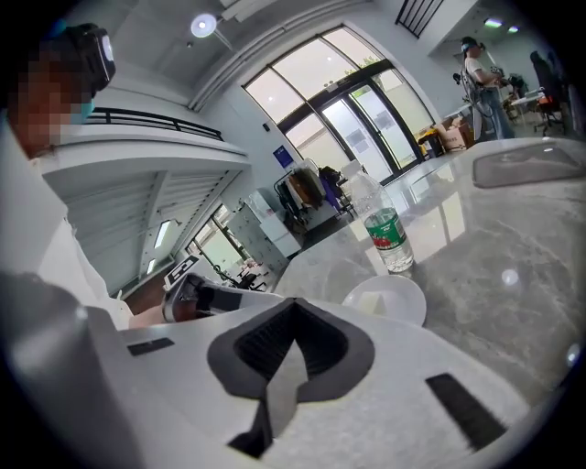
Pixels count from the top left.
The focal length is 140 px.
Need depth of the plate near column 407, row 291 from the camera. In feet, please.
~0.6 feet.

Determine whether the spot at pixel column 386, row 203 is positioned farther from the camera than the spot at pixel column 336, row 207.
No.

What depth would a depth sensor at the camera report for the spot at pixel column 252, row 123 in feet?
~9.5 feet.

